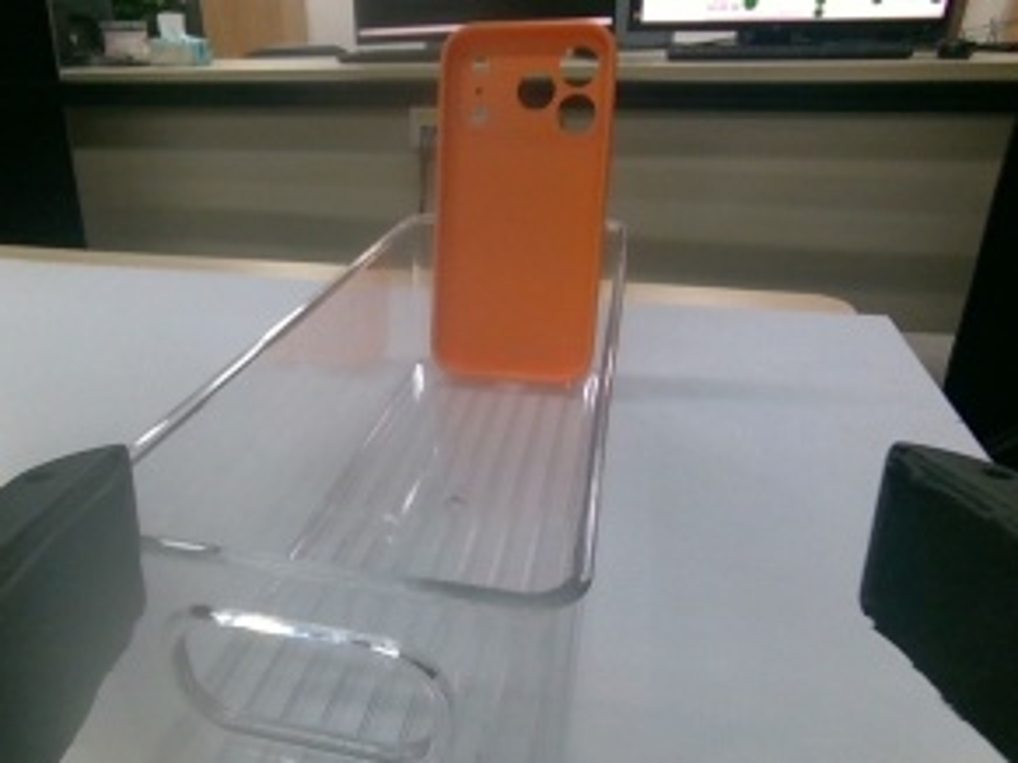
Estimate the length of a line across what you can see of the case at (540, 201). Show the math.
Physical size ≈ 7.6 cm
Edge pixels: (435, 201), (606, 201)
Size in the image = 606 − 435 = 171 px
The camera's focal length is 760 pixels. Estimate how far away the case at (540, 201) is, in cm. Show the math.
Depth = focal length × physical size / size in the image = 760 × 7.6 / 171 = 33.8 cm
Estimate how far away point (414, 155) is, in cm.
152.2
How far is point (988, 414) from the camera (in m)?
1.210
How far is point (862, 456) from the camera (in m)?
0.291
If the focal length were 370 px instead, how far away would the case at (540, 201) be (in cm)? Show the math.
Depth = focal length × physical size / size in the image = 370 × 7.6 / 171 = 16.4 cm
